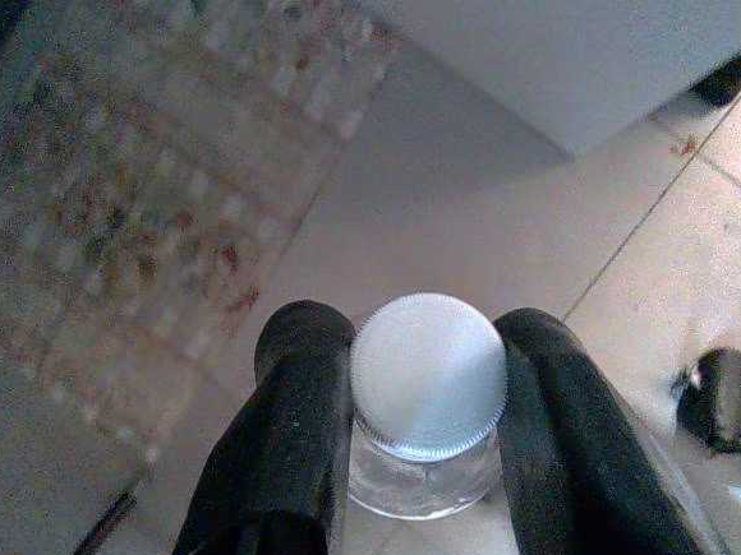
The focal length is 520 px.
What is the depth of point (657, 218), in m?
0.647
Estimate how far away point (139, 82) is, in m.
0.690
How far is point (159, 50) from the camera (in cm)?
68.4
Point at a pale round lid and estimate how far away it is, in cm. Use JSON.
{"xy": [428, 356], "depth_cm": 8.8}
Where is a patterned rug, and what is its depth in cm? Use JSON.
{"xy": [179, 128], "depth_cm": 69.0}
